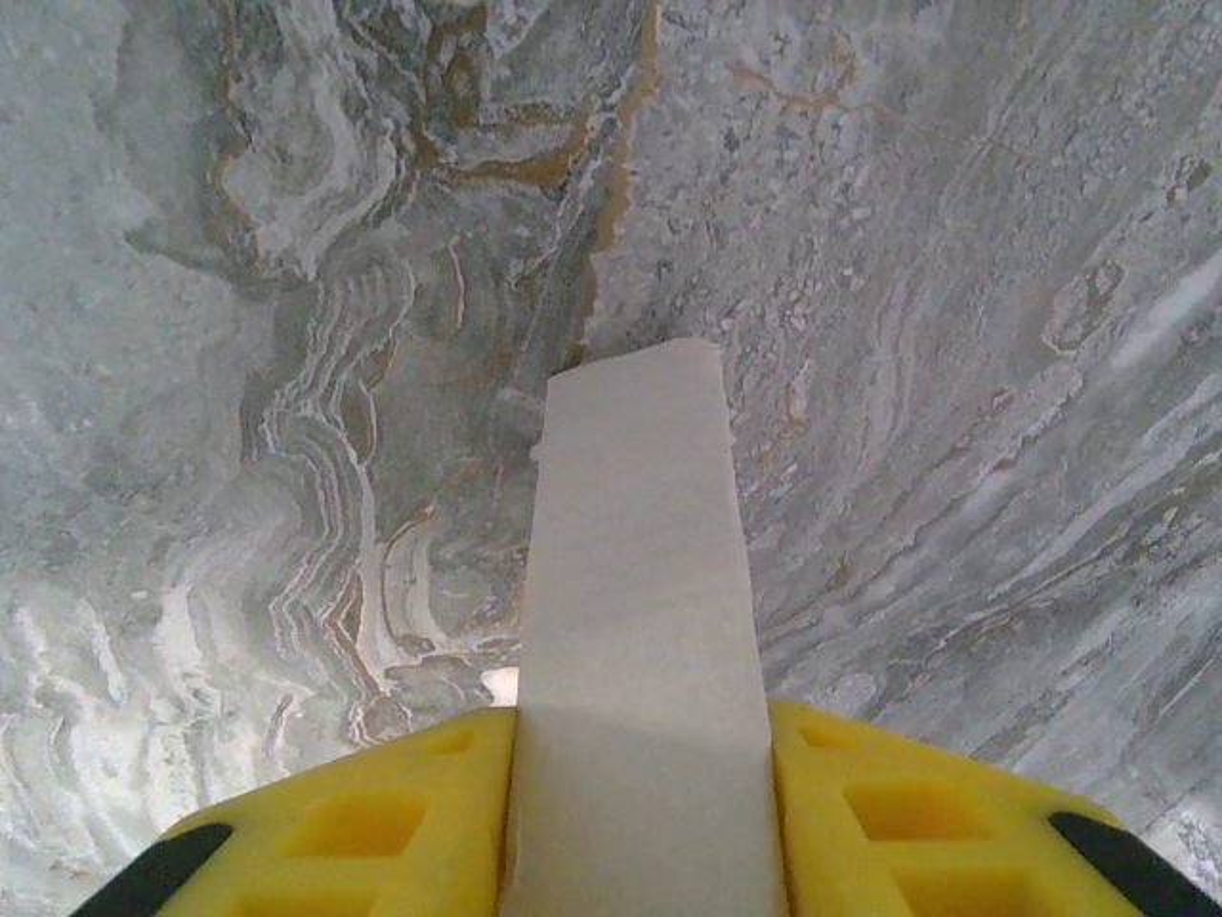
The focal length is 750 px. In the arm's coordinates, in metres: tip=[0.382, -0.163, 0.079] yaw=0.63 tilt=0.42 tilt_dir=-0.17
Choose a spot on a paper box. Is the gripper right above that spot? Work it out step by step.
Paper box: pixel (631, 574)
Where the gripper would land: (525, 422)
Offset right in the image: about 0.005 m
Offset up in the image: about 0.015 m, ignoring height (the point only appears below the landing spot because of the viewpoint)
Image right, in the arm's axes = (cos(yaw), sin(yaw)) = (cos(0.63), sin(0.63)) = (0.808, 0.589)
Image up, in the arm's axes = (-sin(yaw), cos(yaw)) = (-0.589, 0.808)
Move = offset right * image right + offset up * image up = 0.005 * (0.808, 0.589) + 0.015 * (-0.589, 0.808) = (-0.005, 0.015) m
New position = tip + move = (0.382, -0.163) + (-0.005, 0.015) = (0.377, -0.148) m
Length of the move = sqrt((-0.005)^2 + 0.015^2) = 0.016 m
Lined up (within 0.02 m)? 0.016 < 0.02, so yes
